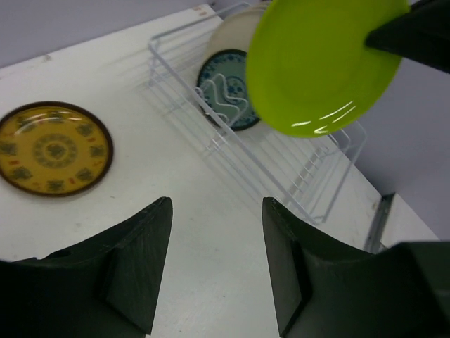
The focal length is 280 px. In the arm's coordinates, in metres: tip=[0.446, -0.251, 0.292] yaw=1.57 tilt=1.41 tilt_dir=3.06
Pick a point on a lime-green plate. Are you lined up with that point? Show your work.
Lime-green plate: pixel (314, 79)
Where the gripper would land, going straight down: (125, 275)
Gap right in the picture: about 0.098 m
Gap up in the picture: about 0.142 m
Picture right, in the arm's axes = (cos(yaw), sin(yaw)) = (cos(1.57), sin(1.57)) = (0.001, 1.000)
Picture up, in the arm's axes = (-sin(yaw), cos(yaw)) = (-1.000, 0.001)
Move = gap right * picture right + gap up * picture up = 0.098 * (0.001, 1.000) + 0.142 * (-1.000, 0.001) = (-0.142, 0.098) m
Target = tip + move = (0.446, -0.251) + (-0.142, 0.098) = (0.304, -0.153) m
Distance to move = sqrt((-0.142)^2 + 0.098^2) = 0.173 m
Lined up (within 0.02 m)? 0.173 >= 0.02, so no
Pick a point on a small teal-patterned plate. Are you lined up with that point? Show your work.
Small teal-patterned plate: pixel (227, 63)
Where the gripper would land, going straight down: (125, 275)
Gap right in the picture: about 0.099 m
Gap up in the picture: about 0.360 m
Picture right, in the arm's axes = (cos(yaw), sin(yaw)) = (cos(1.57), sin(1.57)) = (0.001, 1.000)
Picture up, in the arm's axes = (-sin(yaw), cos(yaw)) = (-1.000, 0.001)
Move = gap right * picture right + gap up * picture up = 0.099 * (0.001, 1.000) + 0.360 * (-1.000, 0.001) = (-0.360, 0.099) m
Target = tip + move = (0.446, -0.251) + (-0.360, 0.099) = (0.086, -0.152) m
Distance to move = sqrt((-0.360)^2 + 0.099^2) = 0.373 m
Lined up (within 0.02 m)? 0.373 >= 0.02, so no
